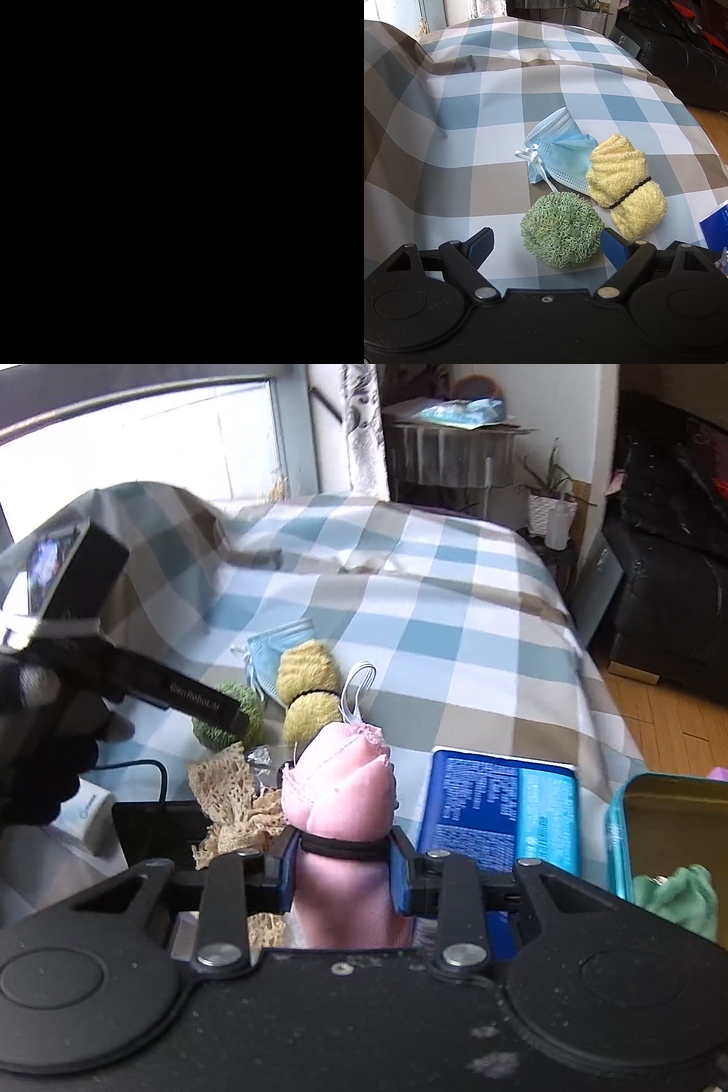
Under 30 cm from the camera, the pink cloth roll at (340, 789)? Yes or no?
yes
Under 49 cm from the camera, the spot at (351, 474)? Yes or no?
no
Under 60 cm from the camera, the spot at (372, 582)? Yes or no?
yes
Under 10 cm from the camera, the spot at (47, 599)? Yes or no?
no
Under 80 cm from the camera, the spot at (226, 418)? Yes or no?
no
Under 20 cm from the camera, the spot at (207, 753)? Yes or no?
no
